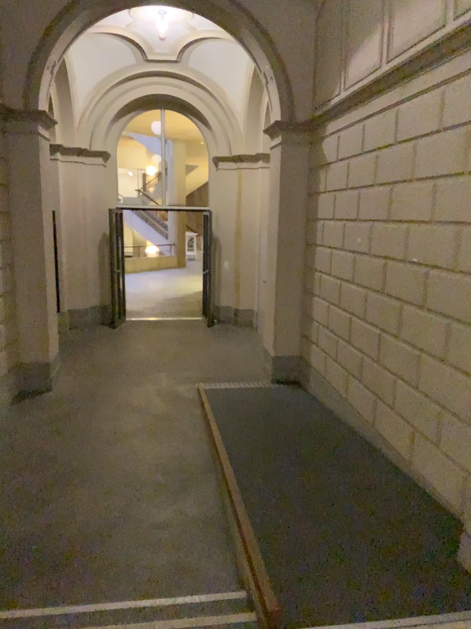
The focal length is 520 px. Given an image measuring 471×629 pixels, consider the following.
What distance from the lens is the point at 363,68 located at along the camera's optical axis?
4543mm

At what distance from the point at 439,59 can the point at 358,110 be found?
4.45 ft

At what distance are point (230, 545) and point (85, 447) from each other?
1851mm

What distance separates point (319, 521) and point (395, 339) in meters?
1.52

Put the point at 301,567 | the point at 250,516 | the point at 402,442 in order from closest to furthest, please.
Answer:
the point at 301,567 < the point at 250,516 < the point at 402,442

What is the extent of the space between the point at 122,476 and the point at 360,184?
3143mm

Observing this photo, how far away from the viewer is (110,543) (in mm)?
3289

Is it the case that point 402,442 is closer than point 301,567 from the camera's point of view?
No

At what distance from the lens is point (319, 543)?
276 cm

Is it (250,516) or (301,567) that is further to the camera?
(250,516)

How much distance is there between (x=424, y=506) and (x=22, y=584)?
2380mm

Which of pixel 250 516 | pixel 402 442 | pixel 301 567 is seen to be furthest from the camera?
pixel 402 442

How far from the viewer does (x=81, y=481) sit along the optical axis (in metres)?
4.01

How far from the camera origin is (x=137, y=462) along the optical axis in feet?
14.3

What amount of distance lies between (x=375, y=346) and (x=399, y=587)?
2.14 m

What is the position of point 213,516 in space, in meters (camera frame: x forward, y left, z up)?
(3.62, 0.15, -1.44)

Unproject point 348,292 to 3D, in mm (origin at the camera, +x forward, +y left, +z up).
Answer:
(4844, -1054, 140)

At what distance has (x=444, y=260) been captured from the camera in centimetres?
323

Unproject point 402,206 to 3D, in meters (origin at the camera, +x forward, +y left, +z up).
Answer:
(3.78, -1.21, 0.73)

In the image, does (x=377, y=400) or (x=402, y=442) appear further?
(x=377, y=400)

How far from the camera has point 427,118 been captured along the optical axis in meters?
3.42

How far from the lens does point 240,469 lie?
3715 mm

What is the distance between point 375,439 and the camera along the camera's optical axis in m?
4.28
